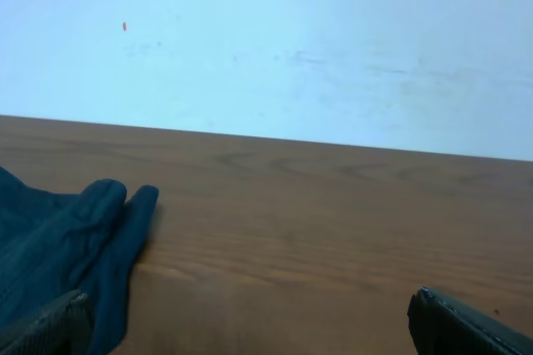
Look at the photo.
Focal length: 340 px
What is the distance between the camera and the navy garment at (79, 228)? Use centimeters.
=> 28.2 cm
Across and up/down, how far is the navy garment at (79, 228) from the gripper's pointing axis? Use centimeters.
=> left: 14.5 cm, then down: 8.3 cm
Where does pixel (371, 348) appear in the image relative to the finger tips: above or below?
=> below
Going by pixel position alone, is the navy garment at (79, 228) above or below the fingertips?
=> above
